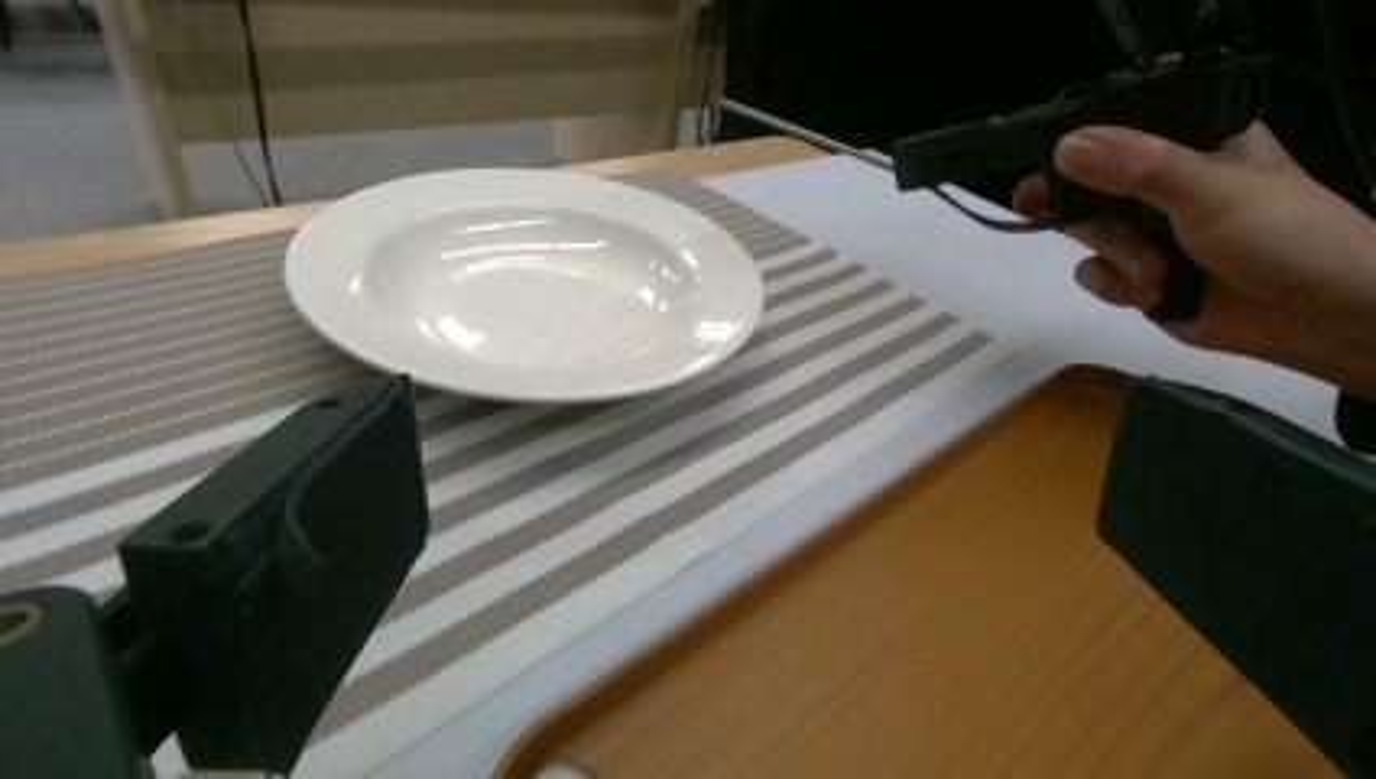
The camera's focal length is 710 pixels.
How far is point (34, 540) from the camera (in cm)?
21.1
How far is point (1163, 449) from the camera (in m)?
0.09
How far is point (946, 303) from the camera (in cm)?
44.2
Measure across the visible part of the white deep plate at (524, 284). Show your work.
Physical span ≈ 20.5 cm
Opposite edges: (287, 285), (761, 285)
Apparent span = 761 − 287 = 474 px
